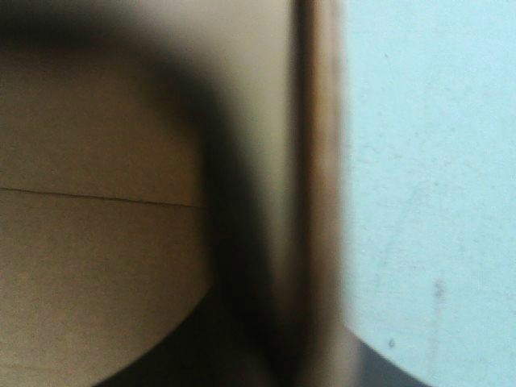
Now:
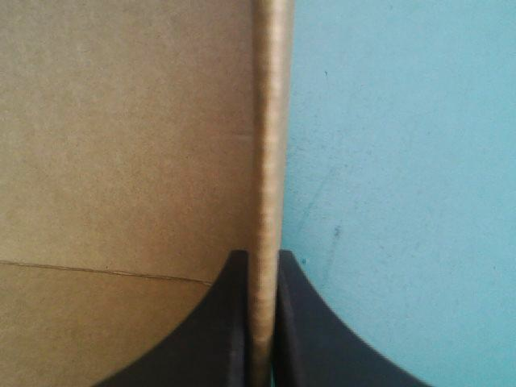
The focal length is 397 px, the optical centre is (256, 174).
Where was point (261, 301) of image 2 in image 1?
moved
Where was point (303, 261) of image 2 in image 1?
[390, 344]
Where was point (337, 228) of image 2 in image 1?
[438, 284]
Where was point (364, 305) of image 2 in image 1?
out of view
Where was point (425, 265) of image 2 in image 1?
out of view
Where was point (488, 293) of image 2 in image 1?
out of view
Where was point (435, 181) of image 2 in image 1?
out of view
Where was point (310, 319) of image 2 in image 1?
on the gripper
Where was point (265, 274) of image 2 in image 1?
moved
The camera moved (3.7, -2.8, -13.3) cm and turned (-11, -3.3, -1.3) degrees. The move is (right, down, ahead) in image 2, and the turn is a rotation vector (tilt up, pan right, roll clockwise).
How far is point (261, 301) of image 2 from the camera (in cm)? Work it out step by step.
Match in image 1: it moved, so can't triangulate
Depth by eye: about 9.0 cm
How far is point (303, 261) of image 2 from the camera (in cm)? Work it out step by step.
Match in image 1: (390, 344)
Lens distortion: small
With the camera's turn undone = (390, 344) rotated by (11, 3.3, 1.3) degrees = (404, 265)
Shift in x = 404 - 303 = 101 px
Pixels from centre = 404 - 256 = 148 px
Depth = (focal length * move right - pixels from centre * move ahead) / shift = (397 * 3.7 - 148 * (-13.3)) / 101 = (1468.9 - (-1968.4)) / 101 = 3437.3 / 101 = 34.0 cm
